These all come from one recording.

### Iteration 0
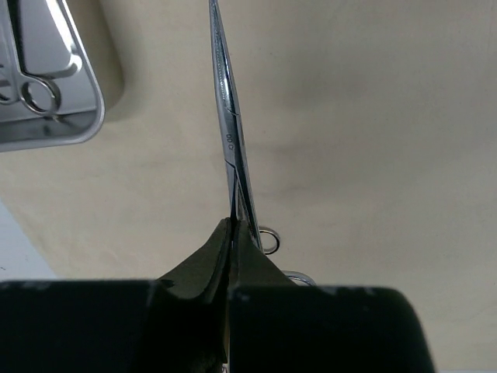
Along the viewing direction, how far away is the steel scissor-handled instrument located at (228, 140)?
It's about 11.3 cm away.


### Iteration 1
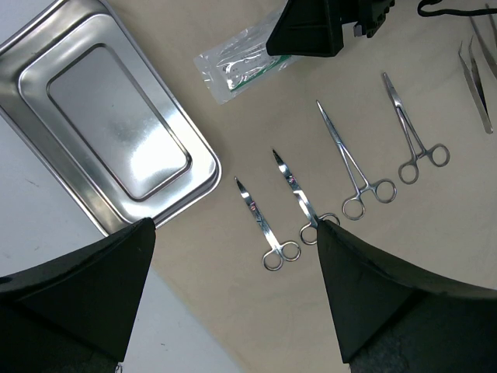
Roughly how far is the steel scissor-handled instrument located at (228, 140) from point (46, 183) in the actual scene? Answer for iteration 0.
It's about 21.5 cm.

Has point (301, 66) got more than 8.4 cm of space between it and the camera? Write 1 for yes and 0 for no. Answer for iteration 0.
1

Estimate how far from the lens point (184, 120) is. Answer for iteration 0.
I'd estimate 21.1 cm.

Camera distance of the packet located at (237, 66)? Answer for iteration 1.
The packet located at (237, 66) sits about 34.4 cm away.

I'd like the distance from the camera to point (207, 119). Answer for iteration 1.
I'd say 35.6 cm.

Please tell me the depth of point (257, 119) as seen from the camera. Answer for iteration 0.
Somewhere near 20.6 cm.

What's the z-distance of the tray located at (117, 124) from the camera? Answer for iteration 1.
The camera is 35.1 cm from the tray located at (117, 124).

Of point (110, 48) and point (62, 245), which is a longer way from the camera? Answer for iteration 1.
That's point (62, 245).

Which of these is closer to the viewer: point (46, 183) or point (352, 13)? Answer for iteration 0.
Going with point (352, 13).

